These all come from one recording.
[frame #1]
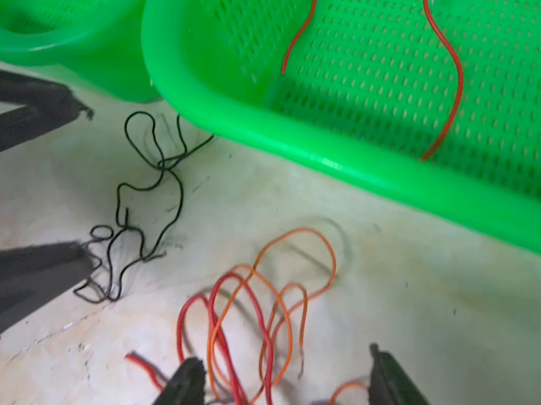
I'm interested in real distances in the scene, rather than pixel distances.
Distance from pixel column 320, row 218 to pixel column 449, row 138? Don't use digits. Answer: four inches
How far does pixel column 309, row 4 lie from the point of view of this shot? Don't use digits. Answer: eleven inches
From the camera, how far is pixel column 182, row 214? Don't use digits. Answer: nine inches
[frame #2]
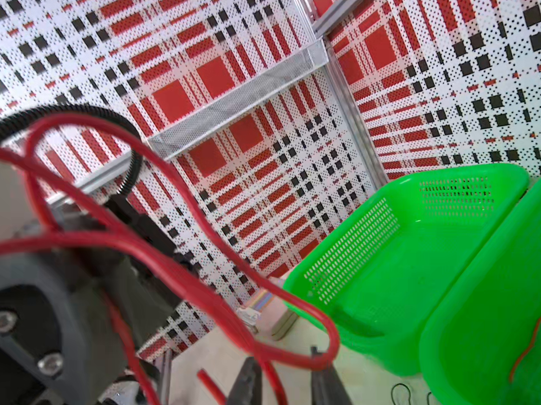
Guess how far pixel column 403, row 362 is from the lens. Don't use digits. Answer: twelve inches
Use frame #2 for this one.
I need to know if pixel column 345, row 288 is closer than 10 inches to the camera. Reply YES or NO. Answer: NO
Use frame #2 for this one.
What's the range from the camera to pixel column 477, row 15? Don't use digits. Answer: seventeen inches
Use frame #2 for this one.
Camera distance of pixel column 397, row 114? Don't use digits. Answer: twenty-seven inches
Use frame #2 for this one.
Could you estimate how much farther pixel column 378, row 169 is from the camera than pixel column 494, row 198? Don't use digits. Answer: sixteen inches
